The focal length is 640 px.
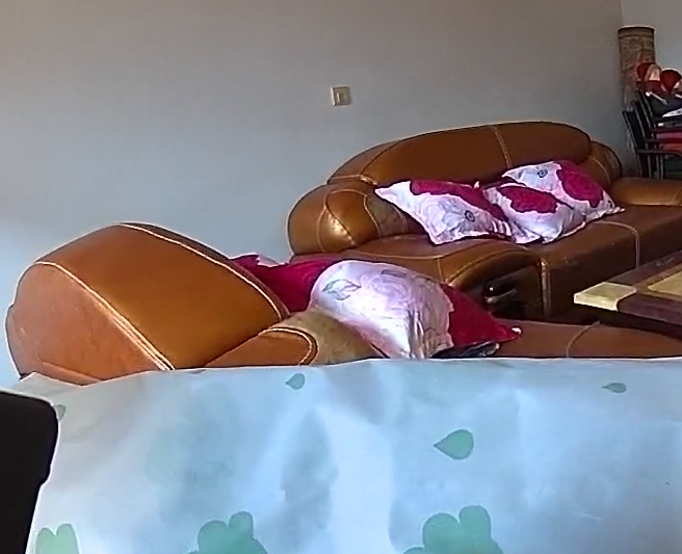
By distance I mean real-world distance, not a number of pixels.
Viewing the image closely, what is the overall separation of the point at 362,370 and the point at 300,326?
34.24 inches

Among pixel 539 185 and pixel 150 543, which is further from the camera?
pixel 539 185

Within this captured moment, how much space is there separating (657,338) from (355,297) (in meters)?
0.70

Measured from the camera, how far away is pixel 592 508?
0.19 meters

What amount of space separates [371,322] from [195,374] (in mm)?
968

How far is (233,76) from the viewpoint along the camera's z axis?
2527 millimetres

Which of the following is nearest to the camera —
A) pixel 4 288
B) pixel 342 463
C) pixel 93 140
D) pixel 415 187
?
pixel 342 463

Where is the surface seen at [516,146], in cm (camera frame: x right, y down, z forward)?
(84.3, -69.0, 310.7)

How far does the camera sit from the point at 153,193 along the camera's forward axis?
237.0cm

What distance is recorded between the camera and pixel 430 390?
24.4cm

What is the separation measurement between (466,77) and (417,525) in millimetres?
3307

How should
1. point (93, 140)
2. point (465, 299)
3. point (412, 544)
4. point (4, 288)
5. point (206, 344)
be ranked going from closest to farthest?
1. point (412, 544)
2. point (206, 344)
3. point (465, 299)
4. point (4, 288)
5. point (93, 140)

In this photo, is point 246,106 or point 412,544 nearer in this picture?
point 412,544

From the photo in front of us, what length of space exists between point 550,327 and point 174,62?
175.7 cm

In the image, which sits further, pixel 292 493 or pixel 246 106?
pixel 246 106

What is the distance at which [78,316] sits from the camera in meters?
1.23

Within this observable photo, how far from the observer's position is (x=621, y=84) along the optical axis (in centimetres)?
409.0

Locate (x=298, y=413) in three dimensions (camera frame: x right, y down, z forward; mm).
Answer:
(-18, 55, 259)

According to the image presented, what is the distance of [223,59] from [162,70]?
26.0 cm

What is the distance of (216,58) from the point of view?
2.47 meters

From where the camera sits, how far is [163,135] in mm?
2371

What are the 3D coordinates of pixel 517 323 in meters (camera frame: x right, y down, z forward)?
(0.450, 0.112, 1.600)

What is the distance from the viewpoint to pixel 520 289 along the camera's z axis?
2.11 meters
